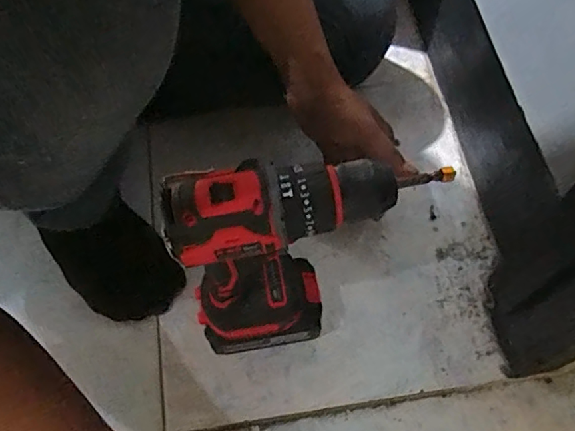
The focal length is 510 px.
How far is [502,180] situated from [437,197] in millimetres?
83

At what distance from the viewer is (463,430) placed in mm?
489

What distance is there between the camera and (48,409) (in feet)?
1.157

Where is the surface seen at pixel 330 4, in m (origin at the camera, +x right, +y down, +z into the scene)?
(0.043, -0.212, 0.535)

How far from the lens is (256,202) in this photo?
309 mm

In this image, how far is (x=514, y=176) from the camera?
51.1 centimetres

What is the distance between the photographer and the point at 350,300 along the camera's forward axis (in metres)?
0.541

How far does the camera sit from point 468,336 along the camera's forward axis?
523 mm

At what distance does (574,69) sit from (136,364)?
47.7cm

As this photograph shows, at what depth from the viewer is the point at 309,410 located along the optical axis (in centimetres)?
48.9

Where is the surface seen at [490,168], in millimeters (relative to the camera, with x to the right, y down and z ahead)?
(218, -49, 554)

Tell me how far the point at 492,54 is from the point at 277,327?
0.354 meters

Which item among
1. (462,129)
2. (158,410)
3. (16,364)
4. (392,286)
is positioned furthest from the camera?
(462,129)

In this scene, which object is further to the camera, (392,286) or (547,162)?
(392,286)

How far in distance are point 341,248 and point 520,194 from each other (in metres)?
0.190

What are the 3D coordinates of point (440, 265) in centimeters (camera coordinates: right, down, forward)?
(16.9, 5.6, 55.9)

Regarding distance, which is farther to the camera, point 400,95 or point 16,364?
point 400,95

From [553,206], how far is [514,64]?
0.143 m

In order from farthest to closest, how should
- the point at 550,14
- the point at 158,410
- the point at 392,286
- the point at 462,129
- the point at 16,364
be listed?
1. the point at 462,129
2. the point at 392,286
3. the point at 158,410
4. the point at 550,14
5. the point at 16,364

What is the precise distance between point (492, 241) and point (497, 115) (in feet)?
0.453

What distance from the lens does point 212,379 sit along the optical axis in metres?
0.504

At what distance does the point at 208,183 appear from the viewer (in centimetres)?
31.2

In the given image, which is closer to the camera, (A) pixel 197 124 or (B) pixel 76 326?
(B) pixel 76 326
